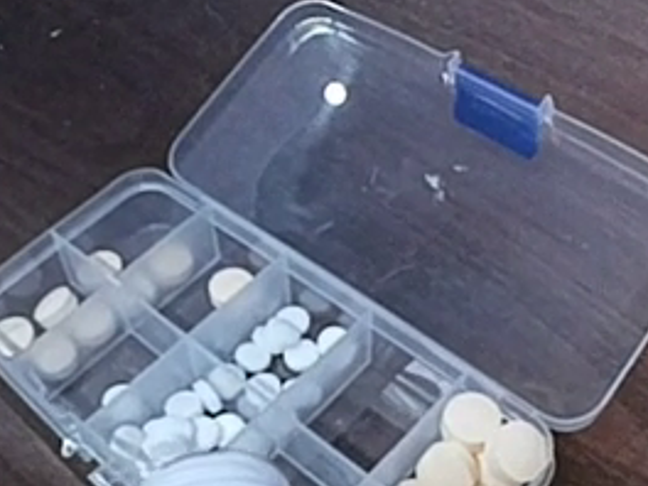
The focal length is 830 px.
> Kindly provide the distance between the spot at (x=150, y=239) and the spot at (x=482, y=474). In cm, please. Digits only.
10.6
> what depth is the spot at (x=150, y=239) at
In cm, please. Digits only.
21.5
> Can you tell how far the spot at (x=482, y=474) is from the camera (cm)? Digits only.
15.9
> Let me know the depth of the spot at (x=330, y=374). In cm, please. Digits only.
17.6
